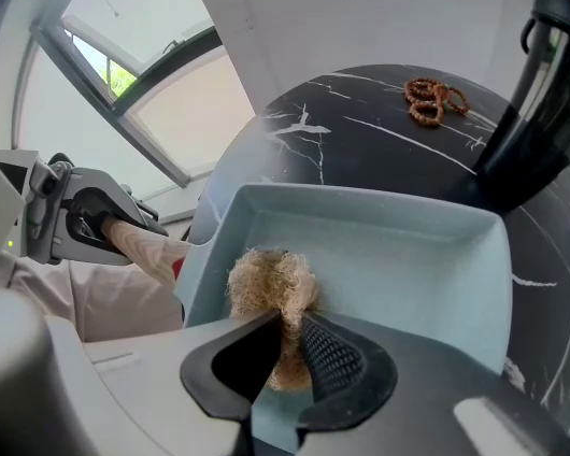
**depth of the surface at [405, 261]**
9.9 centimetres

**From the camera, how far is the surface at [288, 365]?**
9.8 centimetres

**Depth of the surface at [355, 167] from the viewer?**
14.9 centimetres

